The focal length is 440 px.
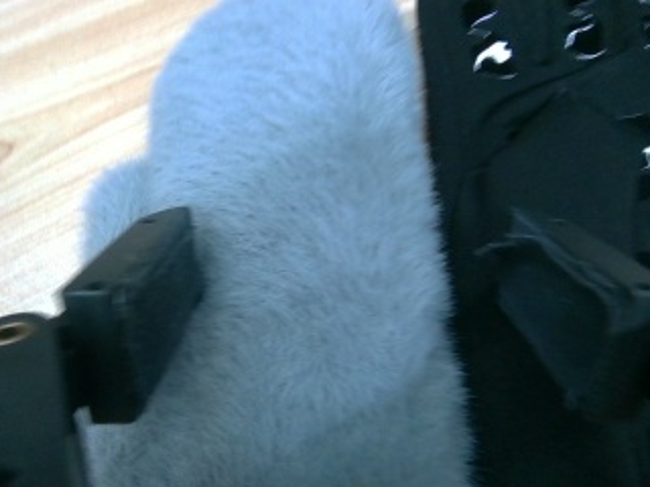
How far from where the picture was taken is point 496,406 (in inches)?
3.64

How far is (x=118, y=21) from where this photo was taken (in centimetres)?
16.6

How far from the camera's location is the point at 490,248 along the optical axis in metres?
0.10

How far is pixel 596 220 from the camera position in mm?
115

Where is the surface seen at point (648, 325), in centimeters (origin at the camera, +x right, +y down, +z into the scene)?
(4.9, 1.3, 6.7)

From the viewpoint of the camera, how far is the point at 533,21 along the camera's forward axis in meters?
0.14

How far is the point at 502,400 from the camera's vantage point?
0.303 ft

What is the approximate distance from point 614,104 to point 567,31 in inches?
1.15

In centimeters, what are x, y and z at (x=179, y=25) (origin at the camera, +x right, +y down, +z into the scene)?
(-5.5, -8.2, 16.5)

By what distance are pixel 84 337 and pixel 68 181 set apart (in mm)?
93

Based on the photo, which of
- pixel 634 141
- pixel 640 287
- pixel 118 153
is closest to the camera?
pixel 640 287

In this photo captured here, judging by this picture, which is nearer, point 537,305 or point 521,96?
point 537,305

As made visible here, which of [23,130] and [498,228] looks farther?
[23,130]

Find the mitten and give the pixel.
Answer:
(295, 252)

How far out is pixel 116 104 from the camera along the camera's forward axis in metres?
0.15

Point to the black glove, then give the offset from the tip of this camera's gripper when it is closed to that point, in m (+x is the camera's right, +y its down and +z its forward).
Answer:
(600, 130), offset (0.069, -0.034, 0.013)

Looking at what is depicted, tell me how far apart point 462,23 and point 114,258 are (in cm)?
12.8

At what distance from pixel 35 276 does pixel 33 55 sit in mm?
88

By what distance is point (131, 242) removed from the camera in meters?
0.08
